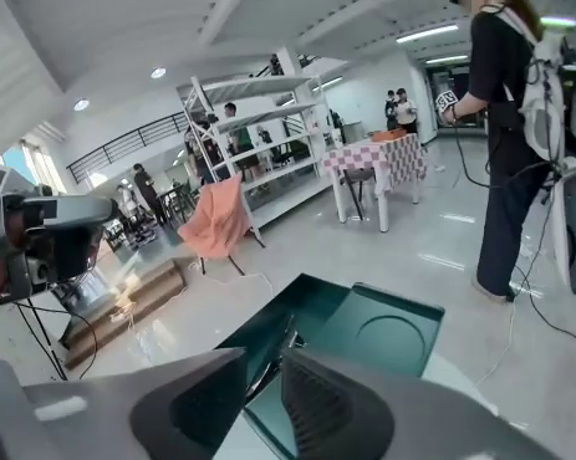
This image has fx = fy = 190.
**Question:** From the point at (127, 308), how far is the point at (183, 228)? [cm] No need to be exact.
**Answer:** Roughly 117 cm.

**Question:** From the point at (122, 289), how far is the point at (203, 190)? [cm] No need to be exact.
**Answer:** Roughly 166 cm.

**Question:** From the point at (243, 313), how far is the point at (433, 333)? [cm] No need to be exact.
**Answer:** Roughly 133 cm.

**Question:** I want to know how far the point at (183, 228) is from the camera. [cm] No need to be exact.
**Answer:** Looks like 179 cm.

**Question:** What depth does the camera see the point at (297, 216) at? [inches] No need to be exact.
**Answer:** The camera is 102 in from the point at (297, 216).

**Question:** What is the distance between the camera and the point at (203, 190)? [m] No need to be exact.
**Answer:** Around 2.05 m.

